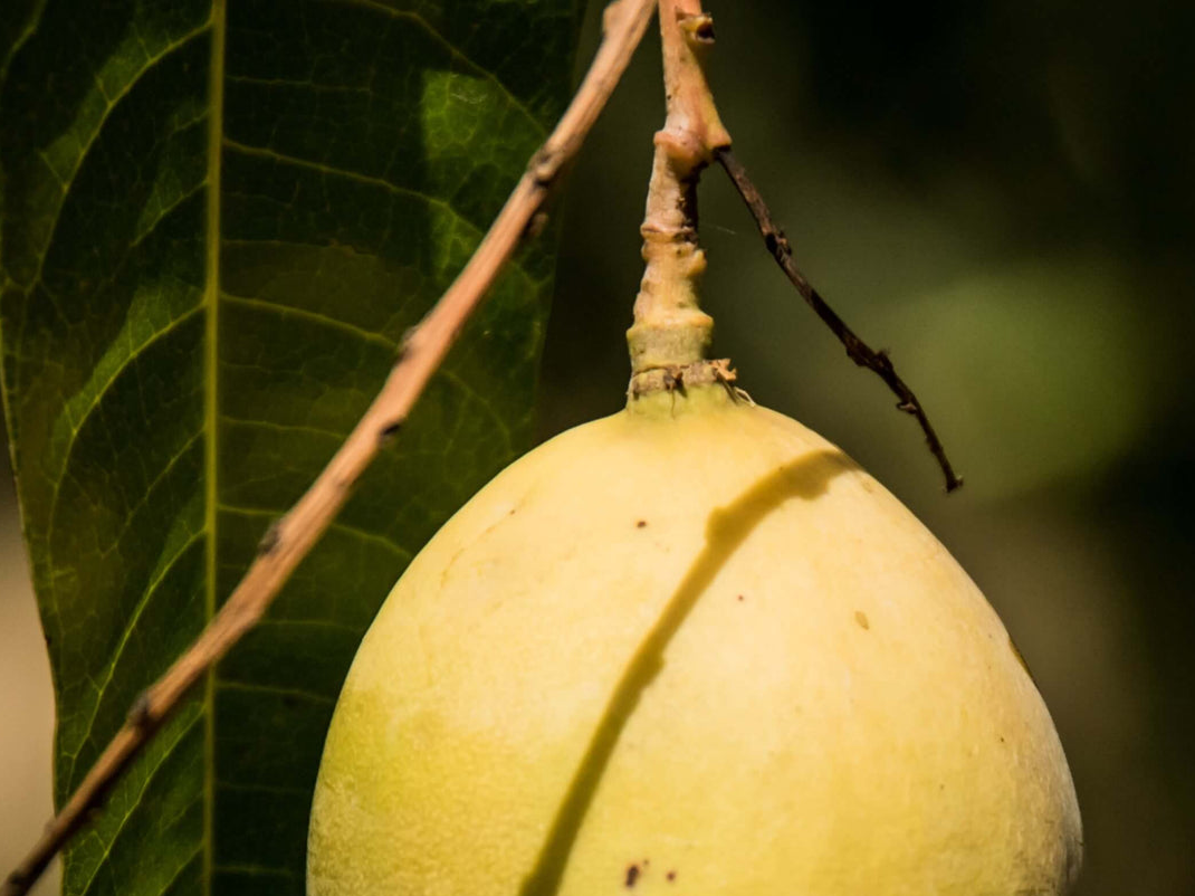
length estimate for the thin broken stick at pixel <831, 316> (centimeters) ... 4.0
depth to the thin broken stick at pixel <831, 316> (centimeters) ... 26.2
